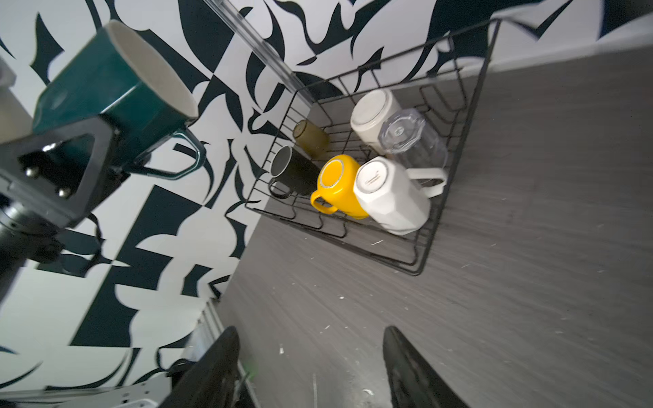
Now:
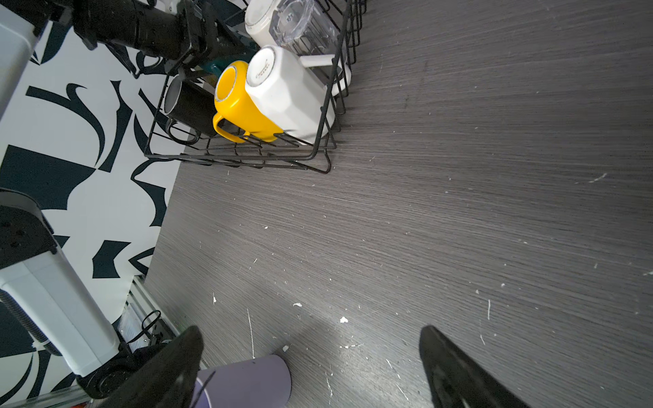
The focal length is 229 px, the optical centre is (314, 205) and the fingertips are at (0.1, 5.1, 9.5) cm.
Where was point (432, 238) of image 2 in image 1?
[538, 379]
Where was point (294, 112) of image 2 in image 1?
[395, 215]
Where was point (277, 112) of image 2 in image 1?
[379, 213]
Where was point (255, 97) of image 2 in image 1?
[362, 200]
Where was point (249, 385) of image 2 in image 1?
out of view
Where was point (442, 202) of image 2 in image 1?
[552, 342]
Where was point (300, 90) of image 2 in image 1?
[404, 199]
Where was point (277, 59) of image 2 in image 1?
[389, 175]
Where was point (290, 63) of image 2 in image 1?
[399, 178]
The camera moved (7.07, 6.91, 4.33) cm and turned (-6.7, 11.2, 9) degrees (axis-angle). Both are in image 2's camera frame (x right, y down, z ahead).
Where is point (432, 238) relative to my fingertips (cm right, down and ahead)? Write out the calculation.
Same point in image 1: (538, 379)
Lens distortion: small, but non-square pixels can throw off triangulation
Depth by eye ≈ 25.4 cm
Right of the camera ≈ 13.2 cm
Down from the camera ≈ 3.4 cm
From the fingertips = (right, down, depth) - fingertips = (13.2, 3.4, 25.4) - (0.1, 5.1, 9.5) = (13.1, -1.7, 15.9) cm
Between the fingers? no
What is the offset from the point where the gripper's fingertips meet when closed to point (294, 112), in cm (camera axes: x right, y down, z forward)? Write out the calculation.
Same point in image 1: (395, 215)
Lens distortion: small, but non-square pixels can throw off triangulation
Depth by eye ≈ 27.4 cm
Right of the camera ≈ -2.4 cm
Down from the camera ≈ -10.4 cm
From the fingertips = (right, down, depth) - fingertips = (-2.4, -10.4, 27.4) - (0.1, 5.1, 9.5) = (-2.5, -15.5, 17.9) cm
Between the fingers? no
